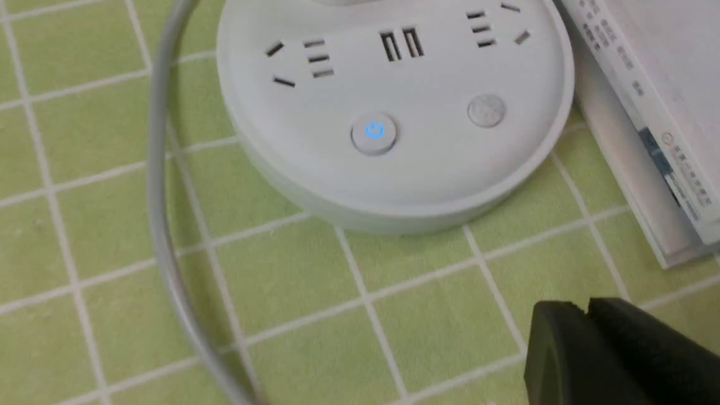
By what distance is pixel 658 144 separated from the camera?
21.0 cm

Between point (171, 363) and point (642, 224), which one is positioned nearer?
point (171, 363)

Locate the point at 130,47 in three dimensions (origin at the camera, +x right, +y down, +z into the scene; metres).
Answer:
(-0.096, -0.065, 0.241)

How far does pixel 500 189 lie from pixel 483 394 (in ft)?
0.248

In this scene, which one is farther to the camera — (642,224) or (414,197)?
(642,224)

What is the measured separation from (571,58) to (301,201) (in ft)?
0.395

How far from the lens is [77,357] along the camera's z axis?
0.203m

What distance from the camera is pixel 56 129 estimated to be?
228mm

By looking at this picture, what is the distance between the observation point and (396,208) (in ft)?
0.659

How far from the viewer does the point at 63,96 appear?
9.14 inches

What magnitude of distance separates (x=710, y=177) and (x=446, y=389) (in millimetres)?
121

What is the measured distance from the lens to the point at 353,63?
212 millimetres

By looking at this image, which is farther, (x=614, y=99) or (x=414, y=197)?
(x=614, y=99)

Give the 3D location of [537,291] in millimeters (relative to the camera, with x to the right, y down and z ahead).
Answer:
(70, 35, 222)

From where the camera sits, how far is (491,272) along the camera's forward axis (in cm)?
22.3

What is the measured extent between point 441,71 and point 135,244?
133mm

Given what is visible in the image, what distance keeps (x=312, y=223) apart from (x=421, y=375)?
0.233ft

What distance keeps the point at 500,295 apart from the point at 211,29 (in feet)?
0.540

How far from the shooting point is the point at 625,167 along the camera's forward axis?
0.229 m

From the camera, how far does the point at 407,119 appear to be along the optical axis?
0.207m

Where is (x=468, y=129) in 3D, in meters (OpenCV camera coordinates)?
(0.040, -0.027, 0.208)
